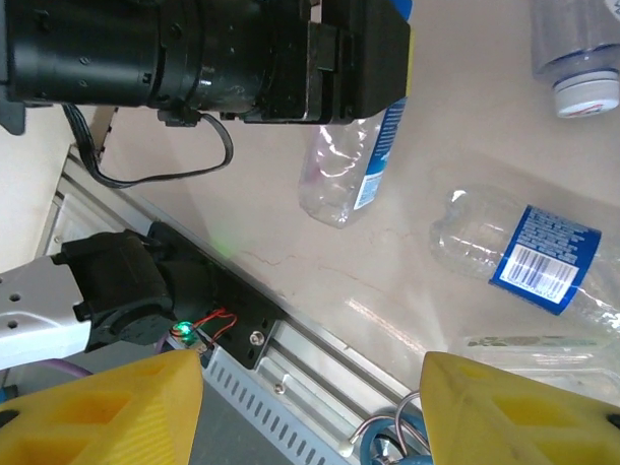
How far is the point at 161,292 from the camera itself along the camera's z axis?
1.026ft

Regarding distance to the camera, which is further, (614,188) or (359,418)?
(359,418)

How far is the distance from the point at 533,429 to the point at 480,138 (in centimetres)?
27.0

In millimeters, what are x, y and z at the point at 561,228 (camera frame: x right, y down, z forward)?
(143, -2, 227)

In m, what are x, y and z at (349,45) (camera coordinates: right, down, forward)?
(0.018, -0.088, 0.185)

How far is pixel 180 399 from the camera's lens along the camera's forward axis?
3.16 inches

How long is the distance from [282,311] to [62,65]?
0.283m

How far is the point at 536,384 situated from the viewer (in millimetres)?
75

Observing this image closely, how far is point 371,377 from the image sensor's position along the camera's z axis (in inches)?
13.15

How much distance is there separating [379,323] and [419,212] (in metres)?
0.096

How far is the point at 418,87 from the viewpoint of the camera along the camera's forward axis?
319mm

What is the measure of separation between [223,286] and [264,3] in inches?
11.06

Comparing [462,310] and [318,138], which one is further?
[462,310]

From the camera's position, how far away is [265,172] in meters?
0.391

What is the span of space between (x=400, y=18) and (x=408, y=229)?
6.48 inches

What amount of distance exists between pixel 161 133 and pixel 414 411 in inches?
15.60

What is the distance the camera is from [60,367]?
0.948ft

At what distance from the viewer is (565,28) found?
0.229 metres

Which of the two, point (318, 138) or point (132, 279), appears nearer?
point (318, 138)

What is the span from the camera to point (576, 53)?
8.92 inches

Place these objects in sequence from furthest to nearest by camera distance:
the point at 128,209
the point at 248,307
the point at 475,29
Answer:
the point at 128,209, the point at 248,307, the point at 475,29

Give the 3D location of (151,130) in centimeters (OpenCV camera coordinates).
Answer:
(-19.1, -12.3, 47.7)

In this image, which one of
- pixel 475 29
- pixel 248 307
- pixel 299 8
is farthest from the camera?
pixel 248 307
